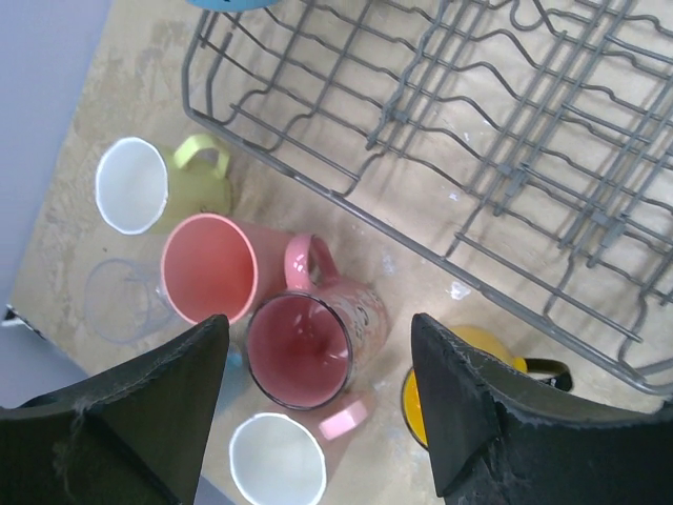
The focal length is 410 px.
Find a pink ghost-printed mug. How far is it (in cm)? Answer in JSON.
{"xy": [313, 334], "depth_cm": 39.4}
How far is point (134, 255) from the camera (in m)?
0.496
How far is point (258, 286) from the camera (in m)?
0.297
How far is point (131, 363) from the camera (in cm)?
9.7
